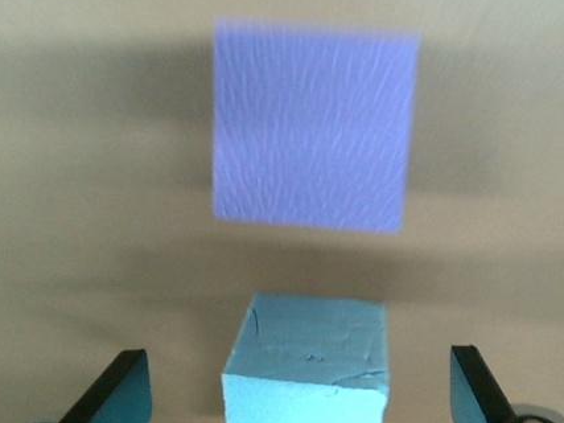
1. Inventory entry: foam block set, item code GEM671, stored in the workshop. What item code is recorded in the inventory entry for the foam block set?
The recorded item code is GEM671.
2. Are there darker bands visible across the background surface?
Yes, there are.
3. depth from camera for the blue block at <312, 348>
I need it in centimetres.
19.7 cm.
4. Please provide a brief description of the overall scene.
A purple, square-faced object with a finely wrinkled texture lies on a beige-brown surface, with a light blue block below it. Two dark and teal gripper fingers enter from the lower corners, one on either side of the blue block.
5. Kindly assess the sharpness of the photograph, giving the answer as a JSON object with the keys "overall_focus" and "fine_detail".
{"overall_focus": "somewhat soft", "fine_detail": "limited"}
